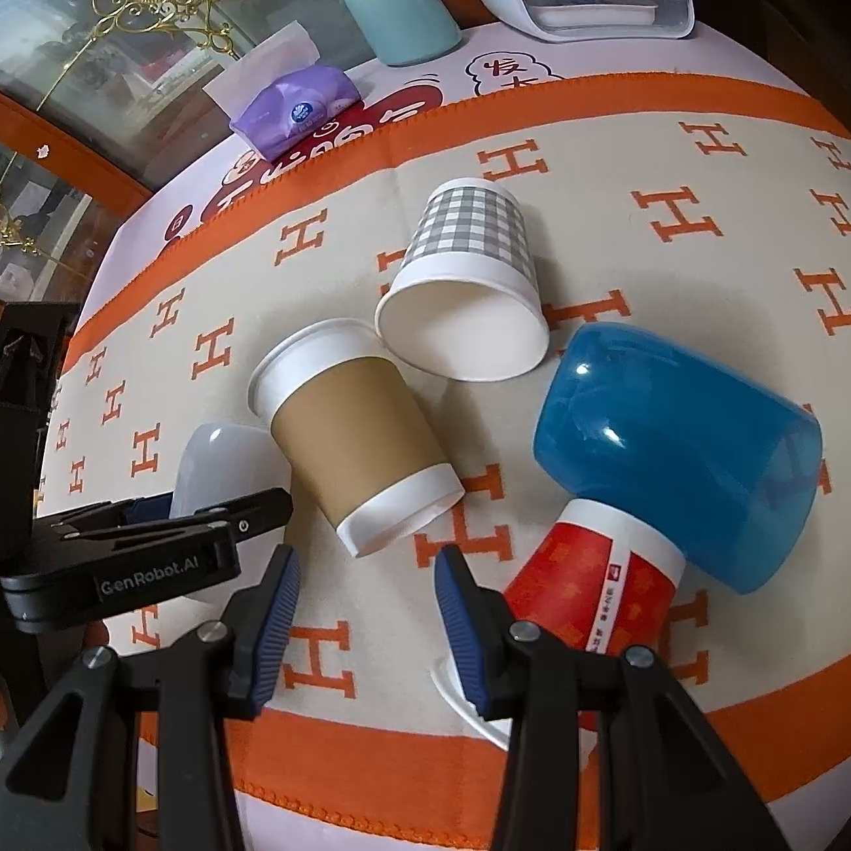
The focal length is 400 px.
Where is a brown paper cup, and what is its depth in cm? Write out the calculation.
Location: (334, 400)
Edges: (296, 472), (411, 394)
Size in the image = √((411 - 296)² + (472 - 394)²) = 139 px
True size ≈ 5.6 cm
Distance = focal length × true size / size in the image = 400 × 5.6 / 139 = 16.1 cm
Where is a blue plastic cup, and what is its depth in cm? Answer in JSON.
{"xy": [651, 429], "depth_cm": 10.1}
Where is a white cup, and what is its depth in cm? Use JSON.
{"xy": [461, 314], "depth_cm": 16.7}
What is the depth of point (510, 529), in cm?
16.6
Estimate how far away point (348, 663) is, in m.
0.185
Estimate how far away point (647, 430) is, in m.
0.102
